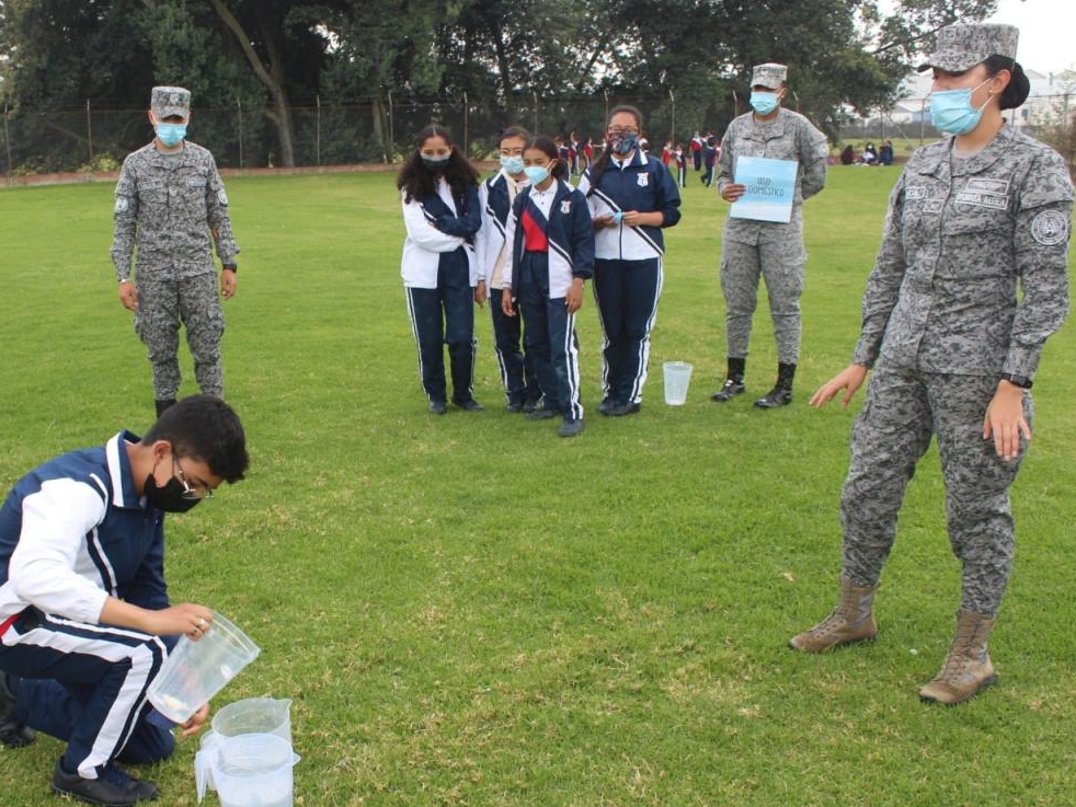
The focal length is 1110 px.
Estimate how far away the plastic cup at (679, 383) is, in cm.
762.9
